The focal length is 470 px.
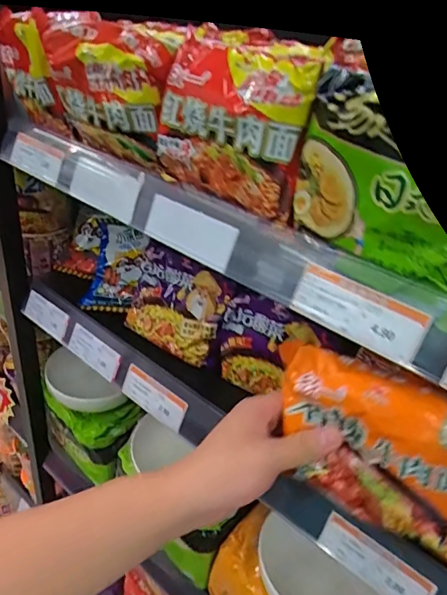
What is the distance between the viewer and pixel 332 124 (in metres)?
0.294

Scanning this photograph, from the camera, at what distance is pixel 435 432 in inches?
11.94

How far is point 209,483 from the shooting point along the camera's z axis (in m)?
0.351

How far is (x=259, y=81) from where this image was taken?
336 mm

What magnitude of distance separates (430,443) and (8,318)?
2.359 feet

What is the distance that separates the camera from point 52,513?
13.49 inches

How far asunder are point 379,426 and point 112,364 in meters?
0.365

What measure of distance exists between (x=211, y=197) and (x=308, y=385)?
174 millimetres

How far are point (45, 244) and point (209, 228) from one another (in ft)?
1.379

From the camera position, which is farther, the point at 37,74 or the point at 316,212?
the point at 37,74

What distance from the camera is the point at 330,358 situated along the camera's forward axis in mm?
353

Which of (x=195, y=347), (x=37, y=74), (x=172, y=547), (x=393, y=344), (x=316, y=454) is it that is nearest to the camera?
(x=393, y=344)

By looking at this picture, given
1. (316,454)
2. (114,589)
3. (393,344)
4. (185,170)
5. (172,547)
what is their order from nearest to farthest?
(393,344) < (316,454) < (185,170) < (172,547) < (114,589)

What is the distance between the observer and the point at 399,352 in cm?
31.6

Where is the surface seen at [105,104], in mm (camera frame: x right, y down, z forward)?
(-103, -168, 412)

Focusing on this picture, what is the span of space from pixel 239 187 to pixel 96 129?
160mm

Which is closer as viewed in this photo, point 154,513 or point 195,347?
point 154,513

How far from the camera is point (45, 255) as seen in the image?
73.5 centimetres

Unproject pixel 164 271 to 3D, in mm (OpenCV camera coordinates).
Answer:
(-73, -33, 586)

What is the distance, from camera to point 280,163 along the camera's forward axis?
0.345 metres

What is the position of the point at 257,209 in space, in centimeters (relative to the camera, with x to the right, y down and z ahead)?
(2.6, -6.9, 36.9)

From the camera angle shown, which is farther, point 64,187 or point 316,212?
point 64,187

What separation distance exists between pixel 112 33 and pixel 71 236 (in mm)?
385
